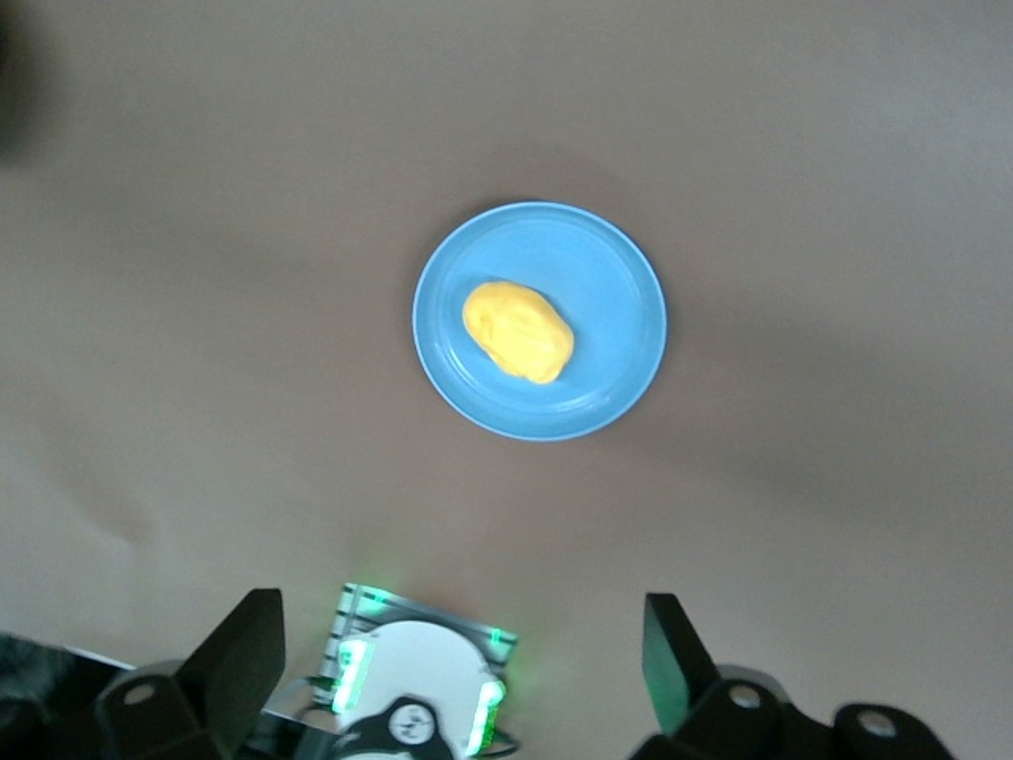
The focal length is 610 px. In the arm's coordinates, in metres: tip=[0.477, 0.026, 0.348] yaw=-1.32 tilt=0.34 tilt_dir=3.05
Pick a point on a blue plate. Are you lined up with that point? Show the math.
Blue plate: at (557, 249)
Going straight down, the gripper lands at: (543, 274)
Error right in the image ≈ 0.010 m
Error up in the image ≈ 0.020 m
Image right, in the arm's axes = (cos(yaw), sin(yaw)) = (cos(-1.32), sin(-1.32)) = (0.248, -0.969)
Image up, in the arm's axes = (-sin(yaw), cos(yaw)) = (0.969, 0.248)
Move = error right × image right + error up × image up = 0.010 × (0.248, -0.969) + 0.020 × (0.969, 0.248) = (0.022, -0.005) m
Target = tip + move = (0.477, 0.026) + (0.022, -0.005) = (0.499, 0.021) m
Length of the move = √(0.022² + (-0.005)²) = 0.023 m
Lined up (within 0.02 m)? 0.023 ≥ 0.02, so no
